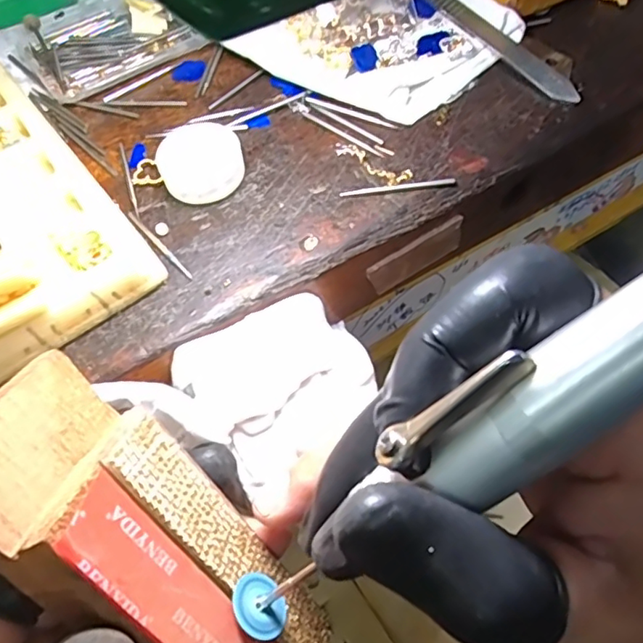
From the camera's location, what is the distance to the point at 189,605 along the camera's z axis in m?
0.143

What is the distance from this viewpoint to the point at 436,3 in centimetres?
25.6

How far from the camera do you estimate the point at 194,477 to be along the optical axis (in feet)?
0.521

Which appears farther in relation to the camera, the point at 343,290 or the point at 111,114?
the point at 111,114

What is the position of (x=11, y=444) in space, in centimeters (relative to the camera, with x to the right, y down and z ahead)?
(-7.4, 2.9, 13.3)

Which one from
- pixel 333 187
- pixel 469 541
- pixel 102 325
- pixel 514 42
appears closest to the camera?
pixel 469 541

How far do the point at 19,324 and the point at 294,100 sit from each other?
0.145 m

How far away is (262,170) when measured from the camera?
22.7 centimetres

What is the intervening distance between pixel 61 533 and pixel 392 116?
0.192m

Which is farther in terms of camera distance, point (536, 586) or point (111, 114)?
point (111, 114)

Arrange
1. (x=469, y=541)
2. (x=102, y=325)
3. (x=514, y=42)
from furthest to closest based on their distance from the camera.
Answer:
(x=514, y=42) > (x=102, y=325) > (x=469, y=541)

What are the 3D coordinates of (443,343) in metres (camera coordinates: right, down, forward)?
(0.025, 0.005, 0.117)

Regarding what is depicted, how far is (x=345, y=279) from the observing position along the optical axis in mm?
222

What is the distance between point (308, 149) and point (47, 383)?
13.8 centimetres

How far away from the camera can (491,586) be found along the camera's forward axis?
10.7 centimetres

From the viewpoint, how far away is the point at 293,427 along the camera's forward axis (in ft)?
0.617

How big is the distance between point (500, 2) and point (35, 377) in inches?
9.53

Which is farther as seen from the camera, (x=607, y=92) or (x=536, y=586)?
(x=607, y=92)

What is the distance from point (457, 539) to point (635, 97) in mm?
210

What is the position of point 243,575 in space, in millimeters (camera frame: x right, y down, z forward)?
(-23, 73, 162)

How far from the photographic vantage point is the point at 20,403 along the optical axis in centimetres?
13.9

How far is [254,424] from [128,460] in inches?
2.00

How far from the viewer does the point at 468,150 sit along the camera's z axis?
0.224 m
